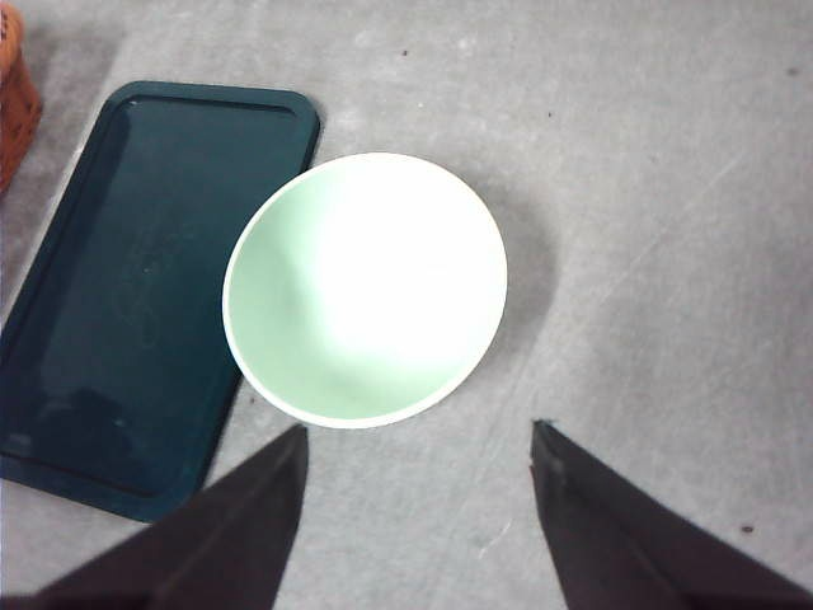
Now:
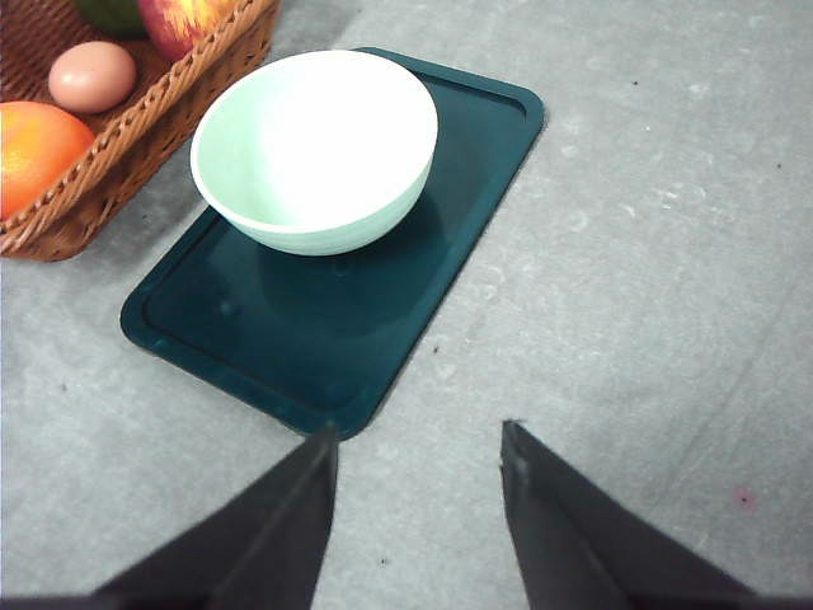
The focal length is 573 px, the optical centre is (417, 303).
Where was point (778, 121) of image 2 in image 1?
[546, 61]
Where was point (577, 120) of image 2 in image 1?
[353, 112]
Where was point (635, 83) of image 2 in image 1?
[405, 52]
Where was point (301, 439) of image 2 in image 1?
[145, 523]
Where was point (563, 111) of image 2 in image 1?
[338, 105]
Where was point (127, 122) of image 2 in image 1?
out of view
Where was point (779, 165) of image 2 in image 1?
[550, 114]
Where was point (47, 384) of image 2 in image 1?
out of view
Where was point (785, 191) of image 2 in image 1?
[557, 142]
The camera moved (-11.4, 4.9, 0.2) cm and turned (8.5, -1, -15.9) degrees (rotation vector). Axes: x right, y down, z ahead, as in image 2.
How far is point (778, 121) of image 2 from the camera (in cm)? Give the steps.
In image 1: (546, 61)
Lens distortion: small
Without the rotation = (546, 61) rotated by (-8.5, 1, 15.9) degrees = (598, 197)
Parallax in x = 598 - 778 = -180 px
Pixels from centre = 598 - 417 = 181 px
Depth = (focal length * move right - pixels from centre * move ahead) / parallax = (573 * (-11.4) - 181 * 0.2) / (-180) = (-6532.2 - 36.2) / (-180) = -6568.4 / (-180) = 36.5 cm
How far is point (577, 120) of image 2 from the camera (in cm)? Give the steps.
In image 1: (353, 112)
Lens distortion: small
Without the rotation = (353, 112) rotated by (-8.5, 1, 15.9) degrees = (406, 193)
Parallax in x = 406 - 577 = -171 px
Pixels from centre = 406 - 417 = -11 px
Depth = (focal length * move right - pixels from centre * move ahead) / parallax = (573 * (-11.4) - (-11) * 0.2) / (-171) = (-6532.2 - (-2.2)) / (-171) = -6530 / (-171) = 38.2 cm
